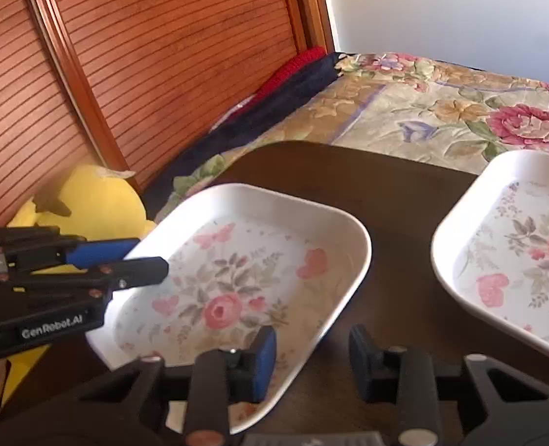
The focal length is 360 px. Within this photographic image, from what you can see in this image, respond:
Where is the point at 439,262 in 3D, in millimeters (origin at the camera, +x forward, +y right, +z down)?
(158, 77, 18)

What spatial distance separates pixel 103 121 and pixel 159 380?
26.84 inches

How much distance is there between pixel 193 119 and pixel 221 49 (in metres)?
0.192

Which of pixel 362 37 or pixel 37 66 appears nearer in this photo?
pixel 37 66

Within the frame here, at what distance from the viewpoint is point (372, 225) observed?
21.2cm

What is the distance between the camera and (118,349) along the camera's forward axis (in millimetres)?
164

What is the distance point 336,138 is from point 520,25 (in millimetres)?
1319

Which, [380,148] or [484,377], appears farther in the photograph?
[380,148]

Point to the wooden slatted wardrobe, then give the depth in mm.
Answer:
(141, 50), 655 mm

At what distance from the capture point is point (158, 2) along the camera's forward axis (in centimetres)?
64.0

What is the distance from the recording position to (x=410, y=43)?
1.650 m

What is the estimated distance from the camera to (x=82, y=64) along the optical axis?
57.0 centimetres

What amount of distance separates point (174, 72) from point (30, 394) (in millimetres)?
716

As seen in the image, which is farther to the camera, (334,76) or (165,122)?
(334,76)

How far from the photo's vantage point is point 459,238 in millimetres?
174

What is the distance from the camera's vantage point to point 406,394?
0.218 ft

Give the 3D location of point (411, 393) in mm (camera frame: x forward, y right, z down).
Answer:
(67, 29, 36)

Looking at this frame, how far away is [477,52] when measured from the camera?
1.446 metres
